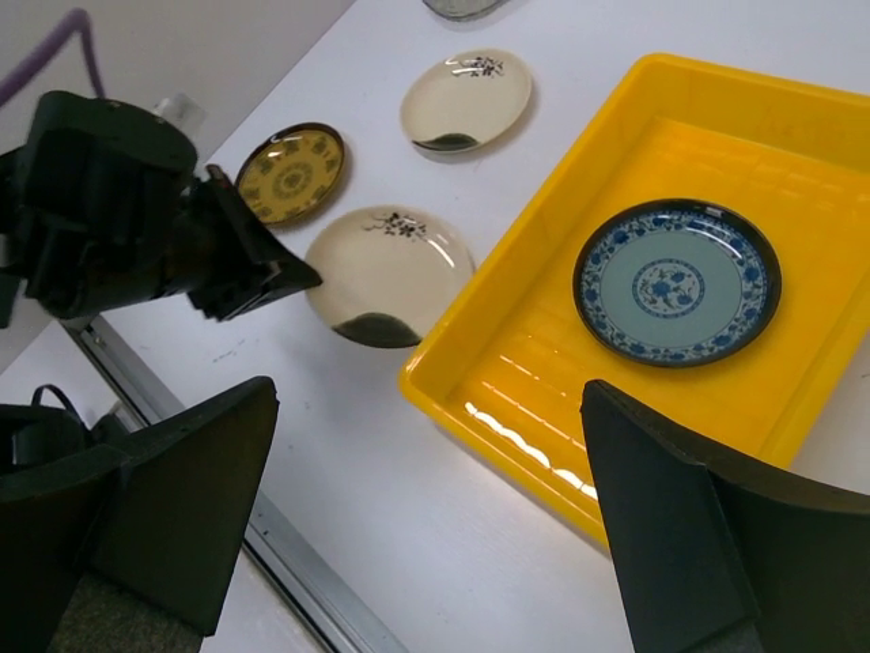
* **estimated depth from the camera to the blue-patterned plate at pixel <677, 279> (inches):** 16.8
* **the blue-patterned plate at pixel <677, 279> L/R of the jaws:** right
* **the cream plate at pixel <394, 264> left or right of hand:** left
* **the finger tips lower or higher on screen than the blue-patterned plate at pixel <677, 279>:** lower
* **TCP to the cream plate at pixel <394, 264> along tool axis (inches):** 11.1
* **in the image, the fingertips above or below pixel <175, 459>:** above
